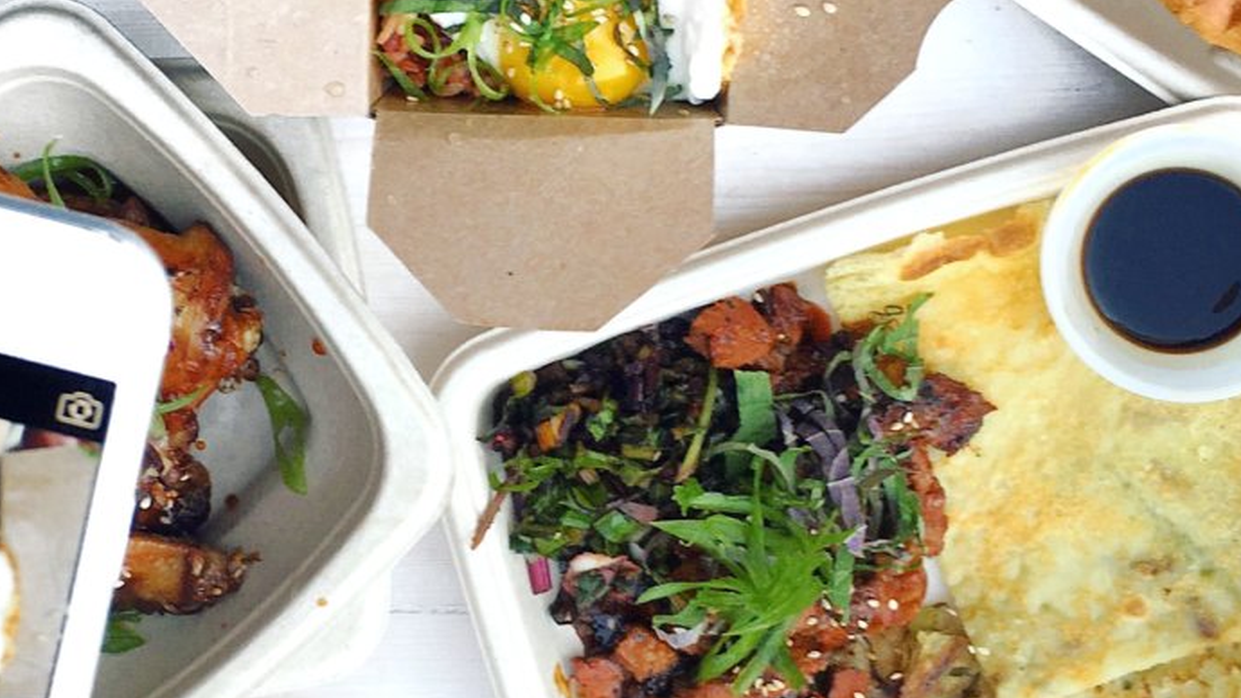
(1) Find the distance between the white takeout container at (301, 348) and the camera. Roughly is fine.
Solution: approx. 70cm
